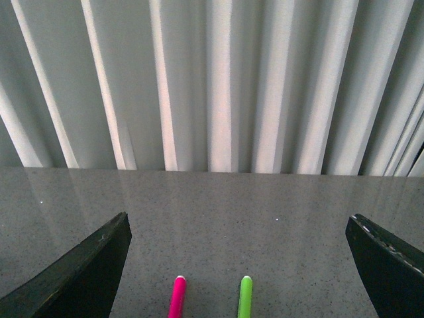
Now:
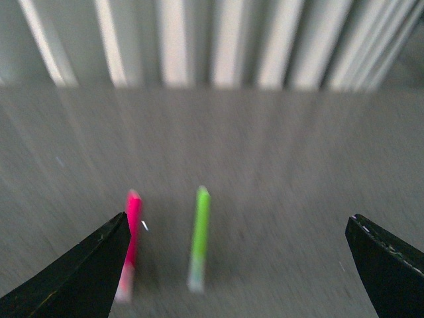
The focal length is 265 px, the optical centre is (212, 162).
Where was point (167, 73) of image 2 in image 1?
[213, 160]
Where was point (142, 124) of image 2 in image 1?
[189, 206]
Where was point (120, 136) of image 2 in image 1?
[169, 216]
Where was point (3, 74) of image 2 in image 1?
[79, 160]
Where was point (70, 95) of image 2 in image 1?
[128, 178]
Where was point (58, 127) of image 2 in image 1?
[116, 206]
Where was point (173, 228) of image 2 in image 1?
[215, 315]
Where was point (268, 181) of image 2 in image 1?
[312, 270]
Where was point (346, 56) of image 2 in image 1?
[384, 145]
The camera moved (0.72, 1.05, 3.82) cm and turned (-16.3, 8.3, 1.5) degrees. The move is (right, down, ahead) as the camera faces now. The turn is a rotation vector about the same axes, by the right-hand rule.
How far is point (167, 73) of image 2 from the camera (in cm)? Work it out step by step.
Same point in image 1: (213, 160)
Lens distortion: small
With the camera's turn undone = (213, 160) rotated by (16.3, -8.3, -1.5) degrees = (172, 82)
Disparity in y = 82 - 73 = 9 px, too small to triangulate
Depth ≈ 57.9 cm
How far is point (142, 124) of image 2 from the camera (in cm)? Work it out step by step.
Same point in image 1: (189, 206)
Lens distortion: small
With the camera's turn undone = (189, 206) rotated by (16.3, -8.3, -1.5) degrees = (150, 131)
Disparity in x = 150 - 142 = 8 px, too small to triangulate
Depth ≈ 51.7 cm
